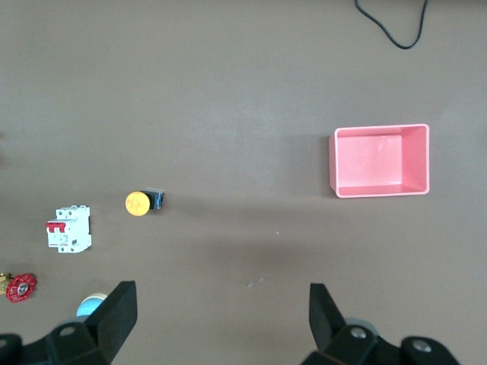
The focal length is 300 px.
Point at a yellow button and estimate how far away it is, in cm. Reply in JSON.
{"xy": [138, 203], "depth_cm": 46.0}
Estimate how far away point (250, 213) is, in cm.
53.6
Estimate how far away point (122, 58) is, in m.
0.524
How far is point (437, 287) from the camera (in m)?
0.533
